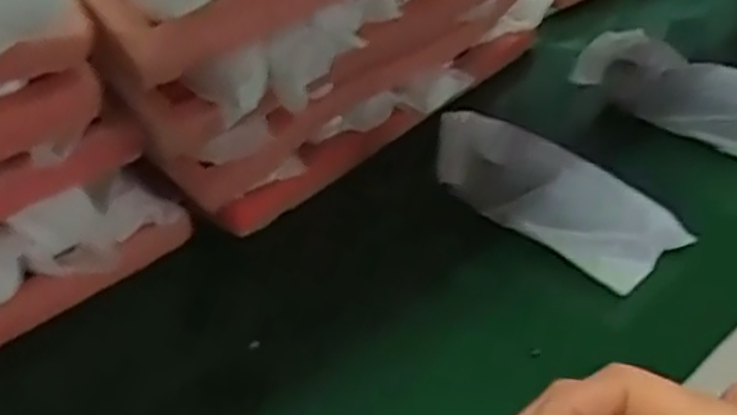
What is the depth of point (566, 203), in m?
0.615
